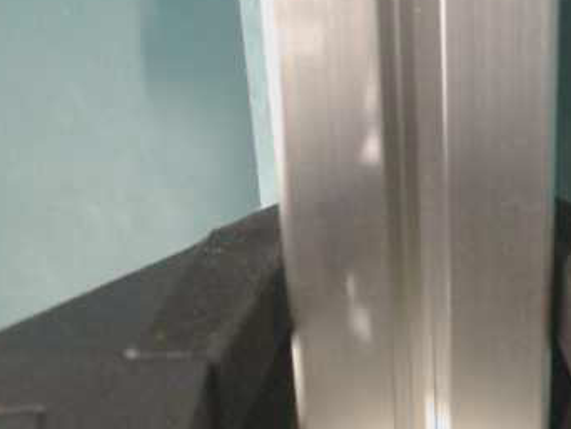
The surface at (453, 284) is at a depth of 112mm.
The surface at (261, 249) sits 115mm from the camera.
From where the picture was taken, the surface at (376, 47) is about 105mm away.
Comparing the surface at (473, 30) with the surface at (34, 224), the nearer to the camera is the surface at (473, 30).
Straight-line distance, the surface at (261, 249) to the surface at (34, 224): 81mm.
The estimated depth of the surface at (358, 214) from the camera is 111mm.
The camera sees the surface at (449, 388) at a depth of 116mm.
